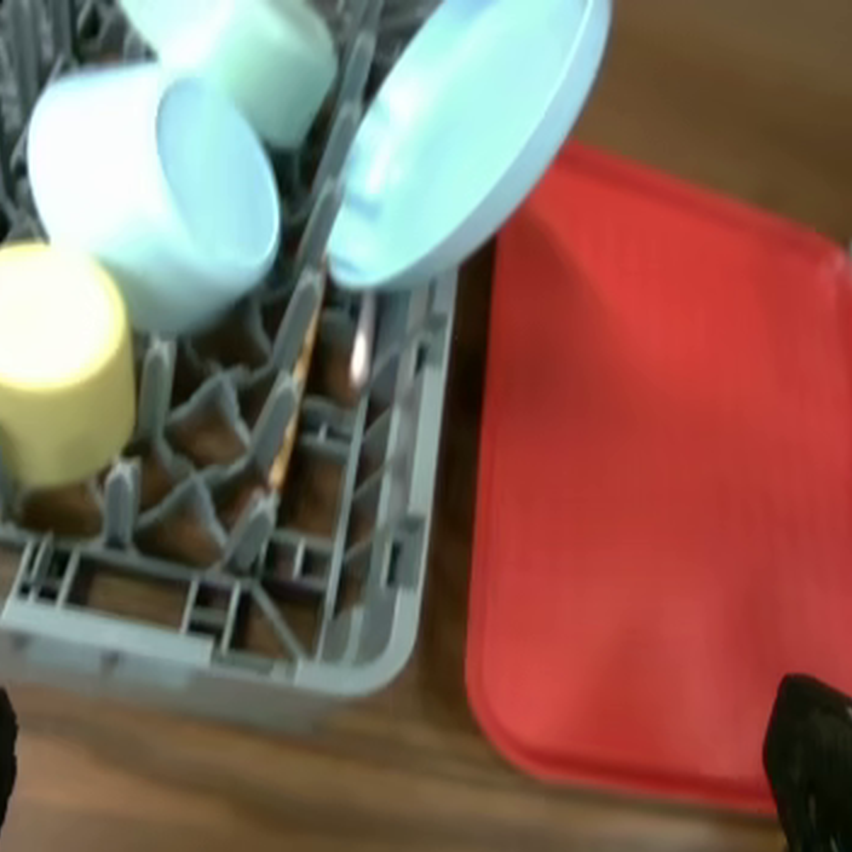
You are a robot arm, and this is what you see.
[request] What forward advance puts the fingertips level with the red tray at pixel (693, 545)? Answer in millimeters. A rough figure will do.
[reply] 312mm.
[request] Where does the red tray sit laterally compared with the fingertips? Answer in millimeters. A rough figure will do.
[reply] Right 175mm.
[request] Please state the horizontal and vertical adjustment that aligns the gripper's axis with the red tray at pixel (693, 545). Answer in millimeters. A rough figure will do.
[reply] Right 175mm, down 185mm.
